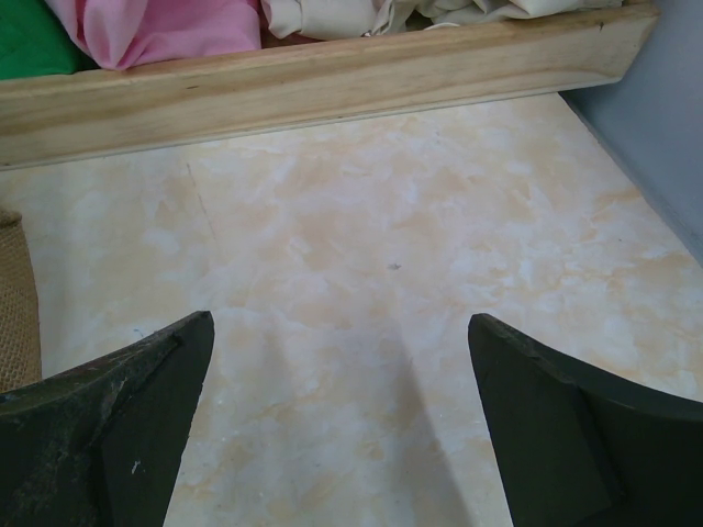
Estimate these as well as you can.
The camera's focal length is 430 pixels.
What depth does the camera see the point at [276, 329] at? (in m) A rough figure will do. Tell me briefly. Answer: The depth of the point at [276, 329] is 0.22 m.
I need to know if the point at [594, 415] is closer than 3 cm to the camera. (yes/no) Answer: No.
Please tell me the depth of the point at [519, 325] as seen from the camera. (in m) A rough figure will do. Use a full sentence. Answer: The estimated depth of the point at [519, 325] from the camera is 0.22 m.
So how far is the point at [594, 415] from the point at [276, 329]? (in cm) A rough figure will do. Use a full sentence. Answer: A straight line from the point at [594, 415] to the point at [276, 329] would be 16 cm long.
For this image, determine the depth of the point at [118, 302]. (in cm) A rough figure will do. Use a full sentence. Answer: The distance between the lens and the point at [118, 302] is 23 cm.
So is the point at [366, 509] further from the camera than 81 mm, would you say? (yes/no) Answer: Yes.
